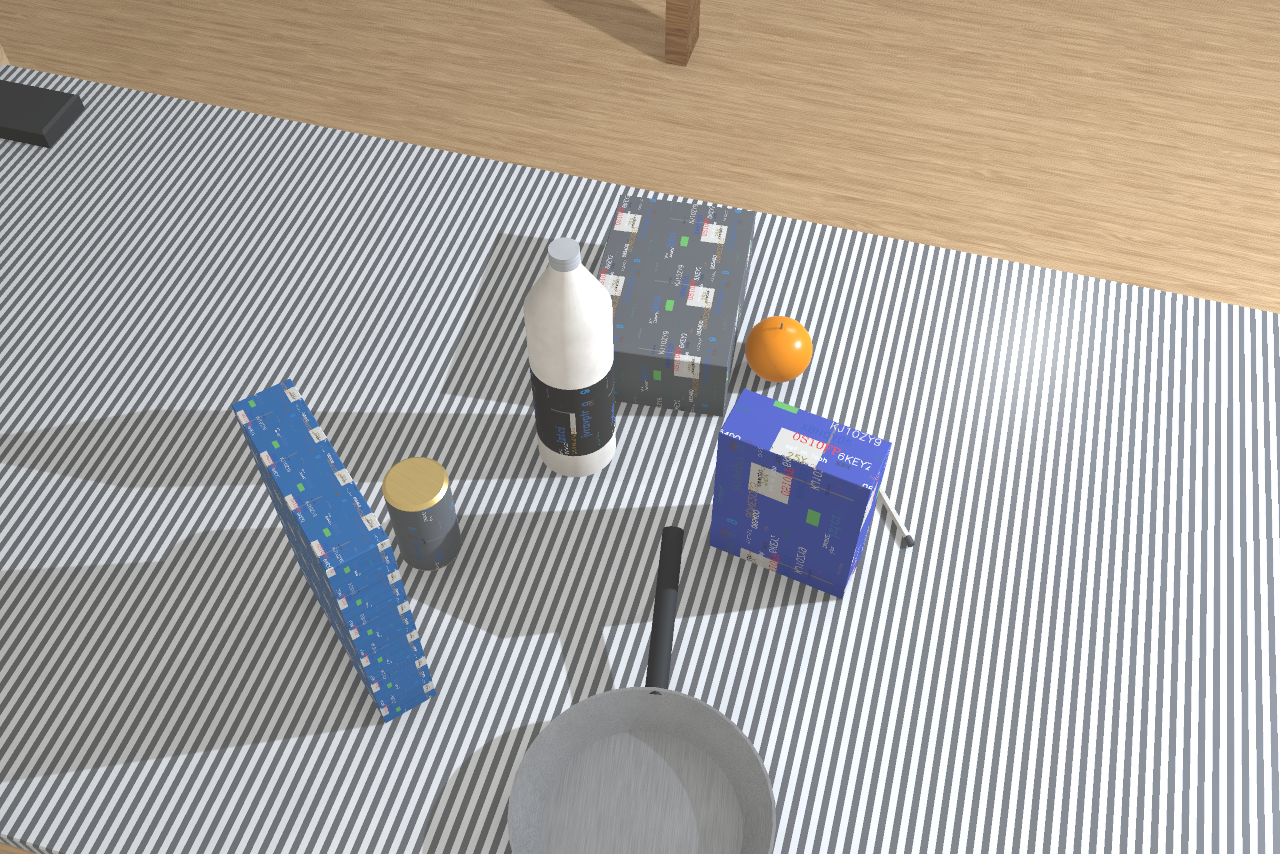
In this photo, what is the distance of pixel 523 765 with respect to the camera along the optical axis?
113.0cm

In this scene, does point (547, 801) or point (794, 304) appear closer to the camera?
point (547, 801)

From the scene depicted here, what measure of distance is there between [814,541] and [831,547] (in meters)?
0.018

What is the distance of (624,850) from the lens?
1123mm

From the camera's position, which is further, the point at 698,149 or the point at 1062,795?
the point at 698,149

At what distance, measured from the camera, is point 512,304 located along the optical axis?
153.8 centimetres

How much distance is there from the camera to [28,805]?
115.3cm

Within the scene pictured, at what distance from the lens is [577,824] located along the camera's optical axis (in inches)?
44.79

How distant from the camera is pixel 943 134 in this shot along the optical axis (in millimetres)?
2674

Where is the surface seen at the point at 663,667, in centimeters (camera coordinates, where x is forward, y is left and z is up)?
(118.6, -2.3, -23.1)

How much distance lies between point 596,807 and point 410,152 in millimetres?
967

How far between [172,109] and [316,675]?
94.9 centimetres

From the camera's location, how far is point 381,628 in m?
1.076

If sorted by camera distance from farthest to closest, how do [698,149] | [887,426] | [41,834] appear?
[698,149] > [887,426] > [41,834]

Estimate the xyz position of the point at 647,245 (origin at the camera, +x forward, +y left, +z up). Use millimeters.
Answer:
(1472, -9, 216)

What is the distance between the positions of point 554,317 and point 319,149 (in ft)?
2.298

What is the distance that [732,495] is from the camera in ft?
4.044
